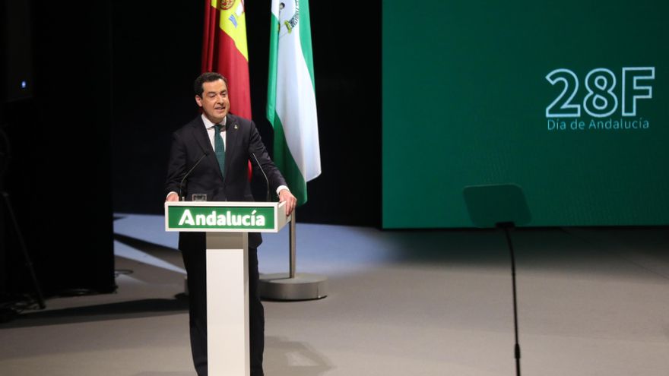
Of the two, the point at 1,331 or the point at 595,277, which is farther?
the point at 595,277

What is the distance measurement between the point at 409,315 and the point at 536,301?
1.13 metres

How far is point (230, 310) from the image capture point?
6.12 m

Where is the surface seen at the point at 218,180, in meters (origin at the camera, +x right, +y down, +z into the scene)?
(-0.47, -0.03, 7.02)

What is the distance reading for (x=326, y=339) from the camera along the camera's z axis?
9.42 meters

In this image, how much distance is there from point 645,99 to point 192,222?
12165 millimetres

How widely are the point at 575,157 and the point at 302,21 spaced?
6.59 m

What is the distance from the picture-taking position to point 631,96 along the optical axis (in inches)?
685

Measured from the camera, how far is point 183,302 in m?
11.5

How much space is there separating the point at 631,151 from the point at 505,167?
129 cm

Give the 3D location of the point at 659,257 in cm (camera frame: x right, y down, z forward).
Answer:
(277, 59, 1470)

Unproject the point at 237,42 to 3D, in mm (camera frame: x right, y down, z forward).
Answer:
(-627, -940, 11172)

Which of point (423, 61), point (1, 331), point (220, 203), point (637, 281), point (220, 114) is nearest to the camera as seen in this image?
point (220, 203)

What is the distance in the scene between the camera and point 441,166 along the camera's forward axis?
17562mm

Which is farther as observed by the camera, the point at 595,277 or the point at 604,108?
the point at 604,108

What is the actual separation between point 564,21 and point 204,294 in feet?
34.9

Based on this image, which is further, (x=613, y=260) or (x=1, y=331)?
(x=613, y=260)

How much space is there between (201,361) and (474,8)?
34.6 ft

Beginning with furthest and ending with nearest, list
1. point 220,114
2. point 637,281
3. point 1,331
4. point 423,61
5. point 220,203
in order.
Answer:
point 423,61 > point 637,281 > point 1,331 > point 220,114 > point 220,203

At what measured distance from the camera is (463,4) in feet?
56.3

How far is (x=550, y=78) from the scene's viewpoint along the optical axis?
17.3 meters

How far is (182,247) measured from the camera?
7.21 m

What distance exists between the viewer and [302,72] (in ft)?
37.7
